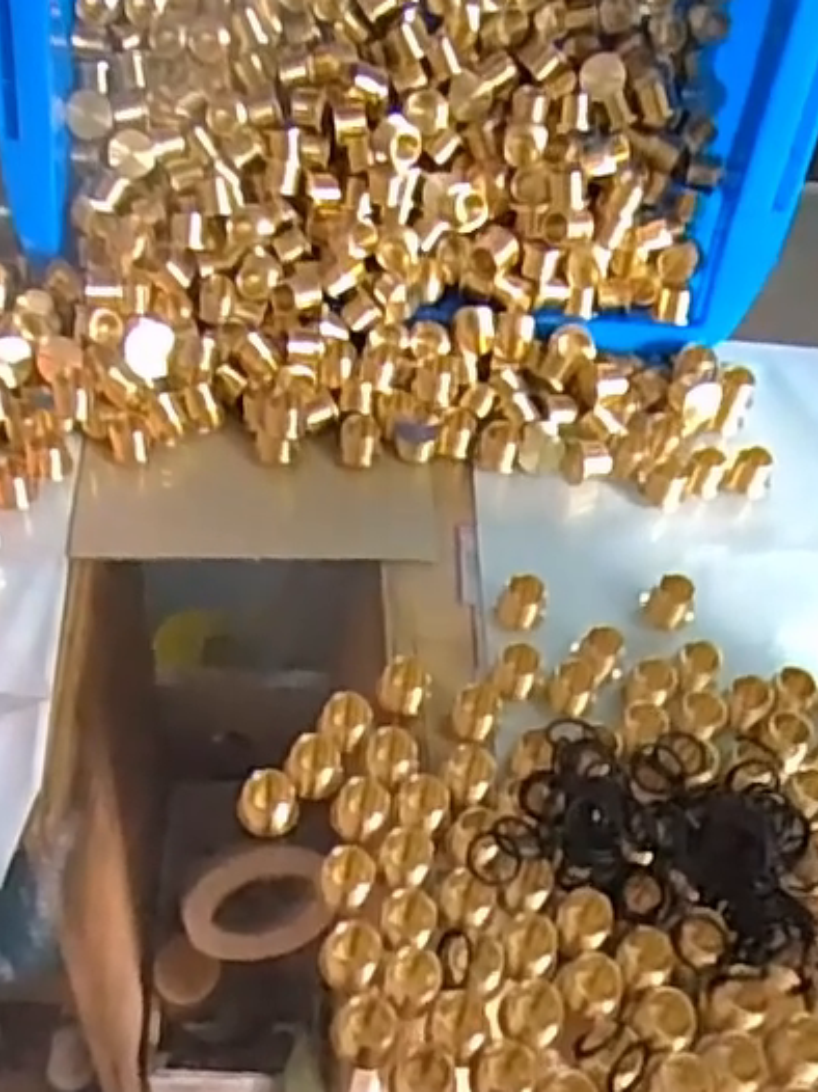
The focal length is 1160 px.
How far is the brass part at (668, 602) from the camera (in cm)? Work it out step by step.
Opposite edges: (668, 574), (668, 631)
Real span ≈ 2.4 cm
Span in the image = 631 − 574 = 57 px
Depth = focal length × real span / span in the image = 1160 × 2.4 / 57 = 48.8 cm
